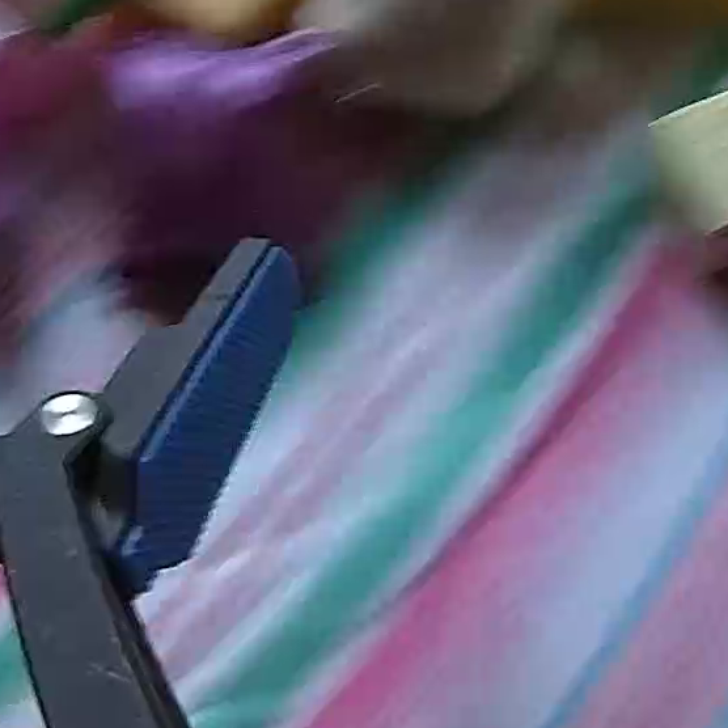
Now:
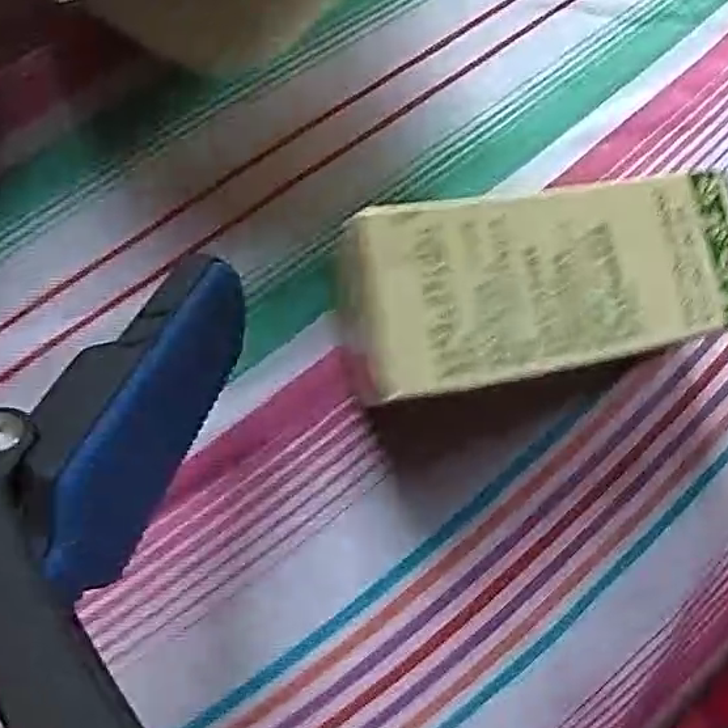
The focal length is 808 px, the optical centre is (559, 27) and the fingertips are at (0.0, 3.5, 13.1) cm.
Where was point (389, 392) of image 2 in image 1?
[726, 217]
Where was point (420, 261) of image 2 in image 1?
[705, 136]
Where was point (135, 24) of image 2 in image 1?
[421, 91]
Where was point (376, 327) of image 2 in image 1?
[698, 185]
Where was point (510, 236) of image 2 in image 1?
out of view
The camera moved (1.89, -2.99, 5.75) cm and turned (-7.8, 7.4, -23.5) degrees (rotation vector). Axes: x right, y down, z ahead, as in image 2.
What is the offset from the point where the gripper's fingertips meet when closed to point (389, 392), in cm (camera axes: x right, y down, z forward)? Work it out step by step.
In image 1: (726, 217)
Lens distortion: too large to triangulate
Estimated depth: about 11.7 cm
Right of the camera: about -2.7 cm
Down from the camera: about 5.8 cm
From the fingertips = (right, down, depth) - fingertips = (-2.7, 5.8, 11.7) - (0.0, 3.5, 13.1) = (-2.7, 2.3, -1.4) cm
If I closed now, would that point be between the fingertips? no
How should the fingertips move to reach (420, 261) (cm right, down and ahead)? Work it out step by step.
In image 1: (705, 136)
Lens distortion: small
Without the rotation = (705, 136) rotated by (7.8, -7.4, 23.5) degrees = (569, 55)
Parallax in y = 55 - 261 = -206 px
Pixels from centre = 55 - 27 = 28 px
Depth = (focal length * move down - pixels from centre * move ahead) / parallax = (808 * (-2.99) - 28 * 5.75) / (-206) = (-2415.92 - 161) / (-206) = -2576.92 / (-206) = 12.5 cm
Right of the camera: about -2.2 cm
Down from the camera: about 3.8 cm
From the fingertips = (right, down, depth) - fingertips = (-2.2, 3.8, 12.5) - (0.0, 3.5, 13.1) = (-2.2, 0.3, -0.6) cm
If I closed now, would that point be between the fingertips? maybe
